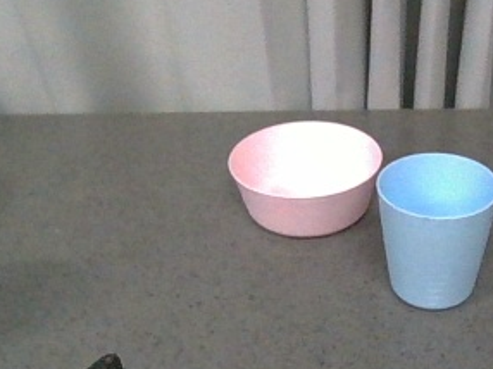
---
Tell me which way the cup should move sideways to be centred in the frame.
left
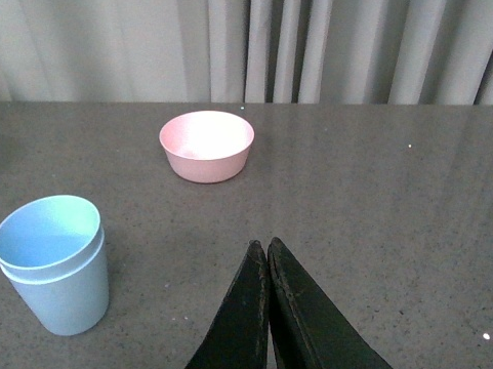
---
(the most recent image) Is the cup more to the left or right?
left
